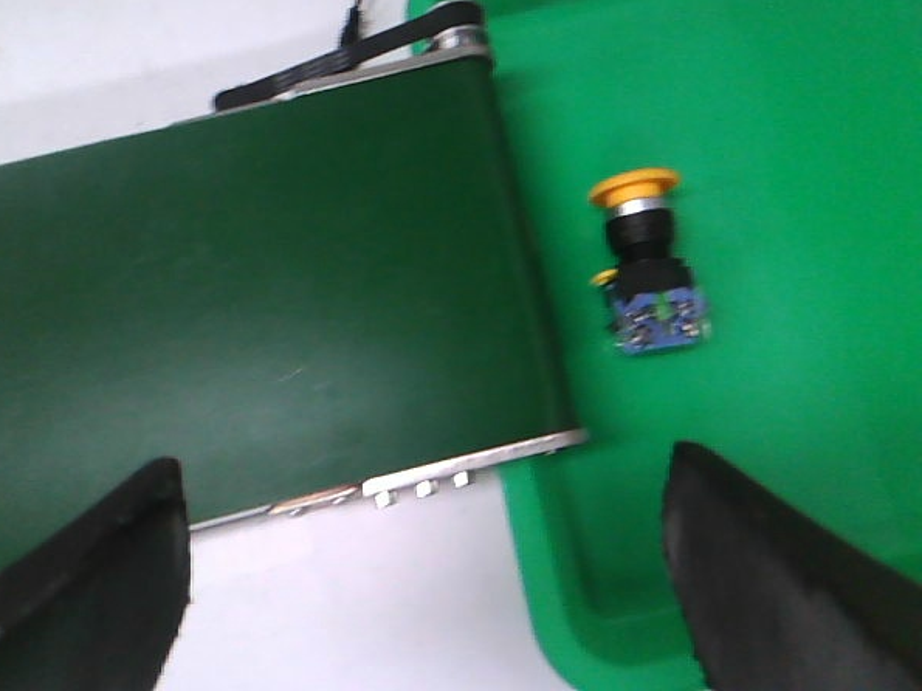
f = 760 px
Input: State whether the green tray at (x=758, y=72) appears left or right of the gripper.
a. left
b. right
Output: b. right
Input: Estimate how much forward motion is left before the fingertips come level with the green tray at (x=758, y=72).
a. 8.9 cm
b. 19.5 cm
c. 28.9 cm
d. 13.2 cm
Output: c. 28.9 cm
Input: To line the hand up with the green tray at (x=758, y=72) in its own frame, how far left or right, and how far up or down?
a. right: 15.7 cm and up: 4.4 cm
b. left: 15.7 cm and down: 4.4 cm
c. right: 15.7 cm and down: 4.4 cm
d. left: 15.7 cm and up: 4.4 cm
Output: a. right: 15.7 cm and up: 4.4 cm
